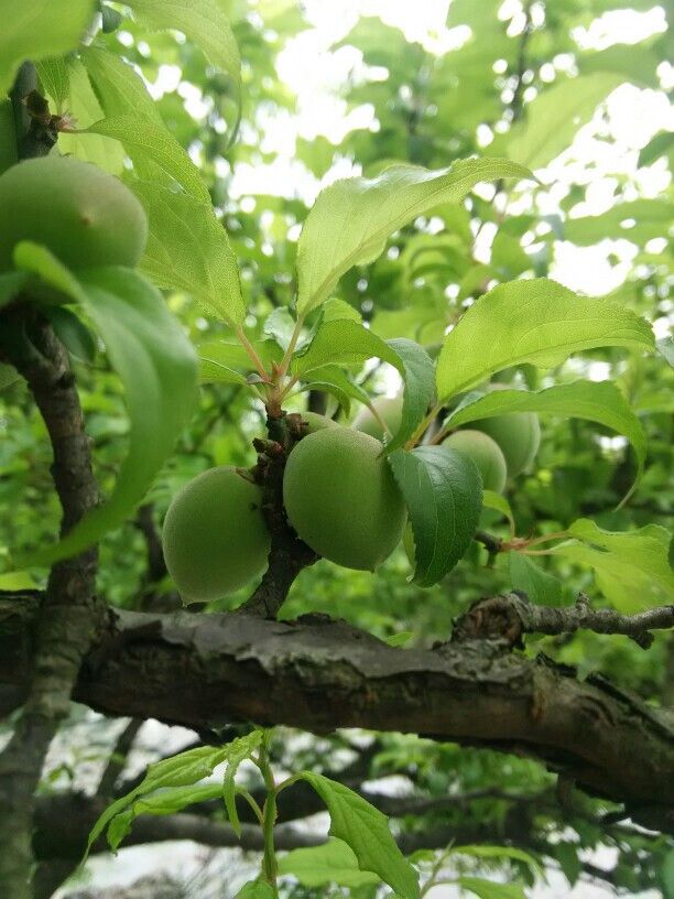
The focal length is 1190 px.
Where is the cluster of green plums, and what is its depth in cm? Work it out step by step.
Pixel: (322, 498)
Endpoints: (166, 551), (536, 425)
Size in the image = √((536 − 166)² + (551 − 425)²) = 391 px
Real size ≈ 9.2 cm
Depth = focal length × real size ÷ size in the image = 1190 × 9.2 ÷ 391 = 28.0 cm
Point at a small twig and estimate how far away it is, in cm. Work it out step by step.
Pixel: (275, 518)
Endpoints: (273, 617), (282, 412)
Size in the image = √((282 − 273)² + (617 − 412)²) = 205 px
Real size ≈ 4.9 cm
Depth = focal length × real size ÷ size in the image = 1190 × 4.9 ÷ 205 = 28.4 cm
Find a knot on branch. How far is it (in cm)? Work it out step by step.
Pixel: (495, 620)
Endpoints: (453, 630), (528, 613)
Size in the image = √((528 − 453)² + (630 − 613)²) = 77 px
Real size ≈ 1.9 cm
Depth = focal length × real size ÷ size in the image = 1190 × 1.9 ÷ 77 = 29.4 cm
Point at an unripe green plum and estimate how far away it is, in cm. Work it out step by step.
Pixel: (344, 498)
Endpoints: (314, 433), (376, 566)
Size in the image = √((376 − 314)² + (566 − 433)²) = 147 px
Real size ≈ 3.4 cm
Depth = focal length × real size ÷ size in the image = 1190 × 3.4 ÷ 147 = 27.5 cm
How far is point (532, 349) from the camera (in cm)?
29.3
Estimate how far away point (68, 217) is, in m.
0.21
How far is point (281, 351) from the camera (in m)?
0.30
